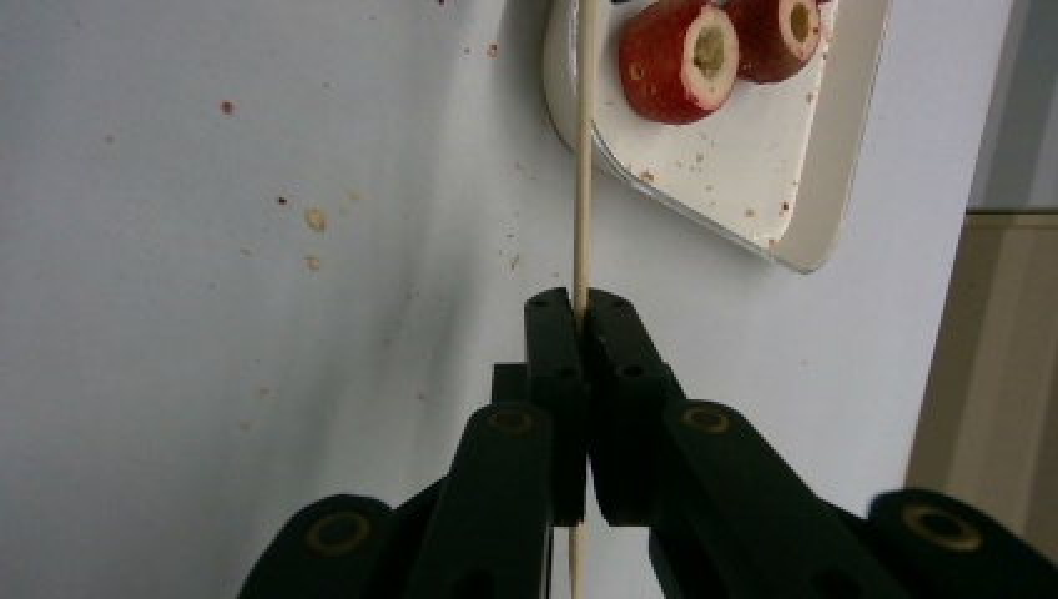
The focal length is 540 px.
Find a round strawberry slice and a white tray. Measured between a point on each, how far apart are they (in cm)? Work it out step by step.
Round strawberry slice: at (677, 53), depth ≈ 12.8 cm
White tray: at (752, 168), depth ≈ 19.0 cm
Difference in the image plane ≈ 4.5 cm
Depth difference = 19.0 - 12.8 = 6.2 cm
Straight-line distance = √(difference in the image plane² + depth difference²) = √(4.5² + 6.2²) = 7.7 cm
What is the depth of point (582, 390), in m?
0.075
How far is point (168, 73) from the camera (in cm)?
8.4
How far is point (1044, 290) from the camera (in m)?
1.026
